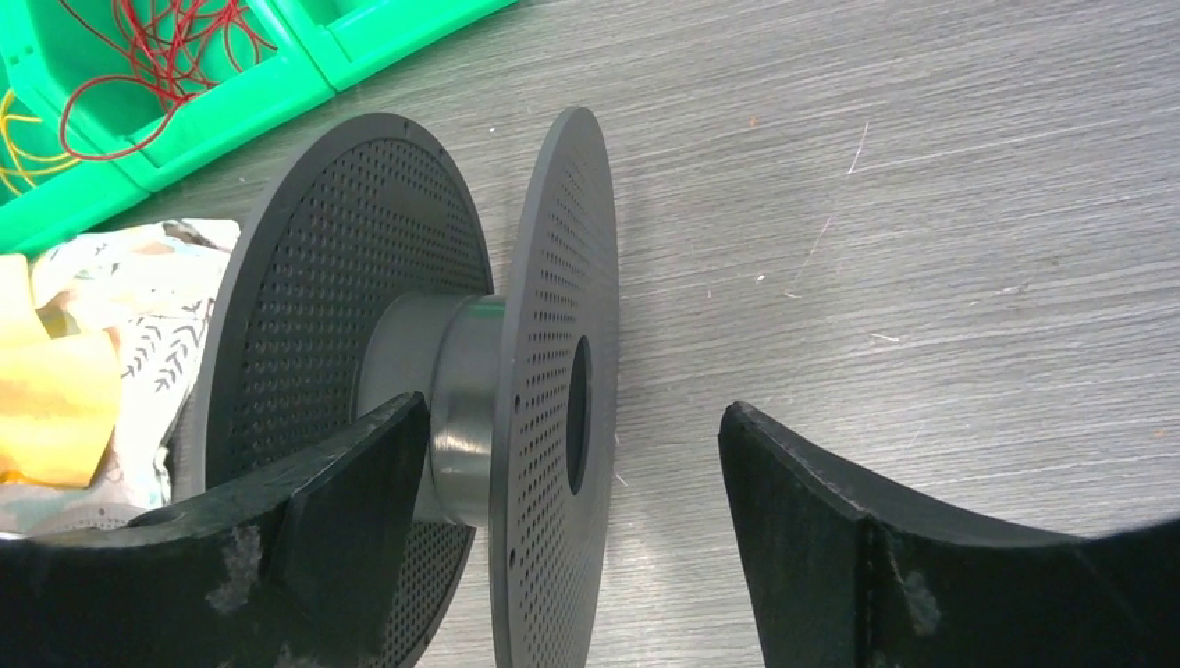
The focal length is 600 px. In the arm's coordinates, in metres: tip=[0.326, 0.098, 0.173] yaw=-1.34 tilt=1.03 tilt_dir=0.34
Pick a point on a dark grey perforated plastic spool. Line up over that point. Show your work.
Dark grey perforated plastic spool: pixel (362, 235)
Spot straight below the gripper: (631, 423)
Gap right in the picture ≈ -0.065 m
Gap up in the picture ≈ 0.052 m
Picture right, in the arm's axes = (cos(yaw), sin(yaw)) = (cos(-1.34), sin(-1.34)) = (0.229, -0.973)
Picture up, in the arm's axes = (-sin(yaw), cos(yaw)) = (0.973, 0.229)
Move = gap right × picture right + gap up × picture up = -0.065 × (0.229, -0.973) + 0.052 × (0.973, 0.229) = (0.036, 0.075) m
Goal = tip + move = (0.326, 0.098) + (0.036, 0.075) = (0.362, 0.173) m
Length of the move = √(0.036² + 0.075²) = 0.083 m
Lined up before the move (within 0.02 m)? 0.083 ≥ 0.02, so no
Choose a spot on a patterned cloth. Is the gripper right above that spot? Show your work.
Patterned cloth: pixel (124, 281)
Spot straight below the gripper: (631, 423)
Gap right in the picture ≈ -0.287 m
Gap up in the picture ≈ 0.079 m
Picture right, in the arm's axes = (cos(yaw), sin(yaw)) = (cos(-1.34), sin(-1.34)) = (0.229, -0.973)
Picture up, in the arm's axes = (-sin(yaw), cos(yaw)) = (0.973, 0.229)
Move = gap right × picture right + gap up × picture up = -0.287 × (0.229, -0.973) + 0.079 × (0.973, 0.229) = (0.011, 0.297) m
Goal = tip + move = (0.326, 0.098) + (0.011, 0.297) = (0.337, 0.395) m
Length of the move = √(0.011² + 0.297²) = 0.297 m
Lined up (within 0.02 m)? 0.297 ≥ 0.02, so no
